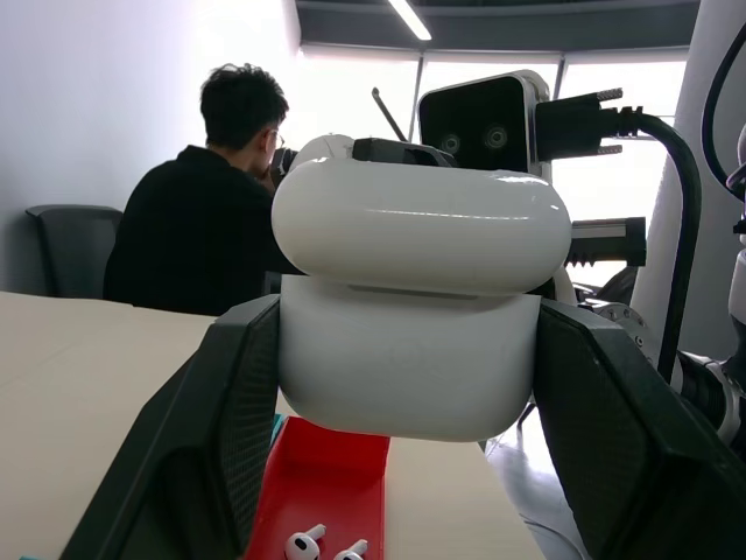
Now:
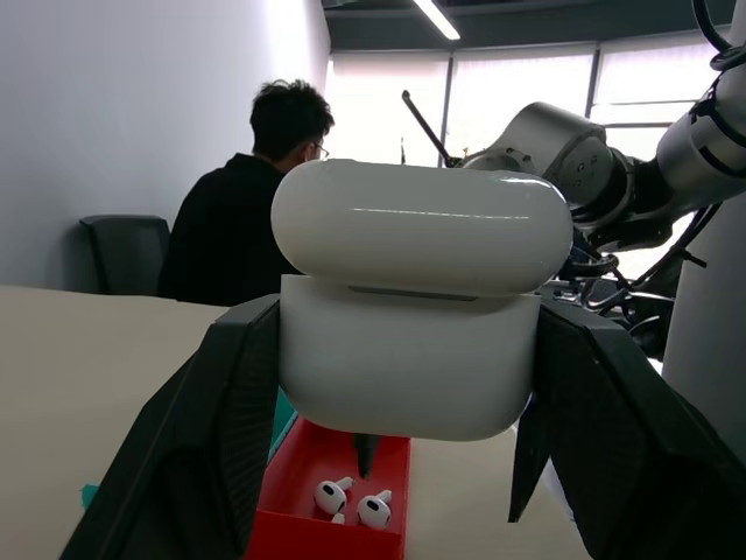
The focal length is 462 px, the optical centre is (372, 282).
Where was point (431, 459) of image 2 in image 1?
[404, 494]
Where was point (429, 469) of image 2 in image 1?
[402, 507]
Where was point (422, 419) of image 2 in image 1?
on the gripper
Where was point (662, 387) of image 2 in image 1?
on the gripper
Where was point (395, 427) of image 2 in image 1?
on the gripper
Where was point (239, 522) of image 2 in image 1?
on the gripper
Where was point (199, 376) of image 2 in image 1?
on the gripper
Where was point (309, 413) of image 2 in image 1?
on the gripper
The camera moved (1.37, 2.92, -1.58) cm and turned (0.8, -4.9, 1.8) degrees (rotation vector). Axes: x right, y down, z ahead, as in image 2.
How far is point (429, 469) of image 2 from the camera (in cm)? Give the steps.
In image 1: (402, 507)
Lens distortion: small
Without the rotation = (402, 507) rotated by (-0.8, 4.9, -1.8) degrees = (450, 516)
Disparity in y = 516 - 469 = 47 px
Pixels from centre = 516 - 282 = 234 px
Depth = (focal length × move down - pixels from centre × move ahead) / disparity = (462 × 2.92 - 234 × (-1.58)) / 47 = (1349.04 - (-369.72)) / 47 = 1718.76 / 47 = 36.6 cm
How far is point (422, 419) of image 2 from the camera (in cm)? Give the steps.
In image 1: it moves with the camera, so can't triangulate
Depth ≈ 8.7 cm
